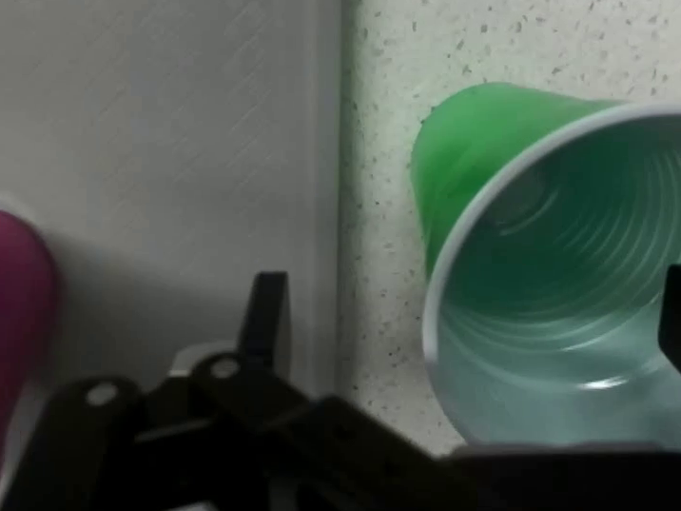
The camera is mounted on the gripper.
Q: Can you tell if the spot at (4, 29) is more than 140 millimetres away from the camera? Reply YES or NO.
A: YES
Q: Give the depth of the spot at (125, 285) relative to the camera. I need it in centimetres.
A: approximately 26.0 centimetres
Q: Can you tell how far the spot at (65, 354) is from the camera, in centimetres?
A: approximately 27.0 centimetres
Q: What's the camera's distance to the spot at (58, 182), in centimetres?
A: approximately 24.2 centimetres
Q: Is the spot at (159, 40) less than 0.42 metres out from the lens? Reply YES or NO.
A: YES
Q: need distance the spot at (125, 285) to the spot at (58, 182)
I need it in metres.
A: approximately 0.045 metres
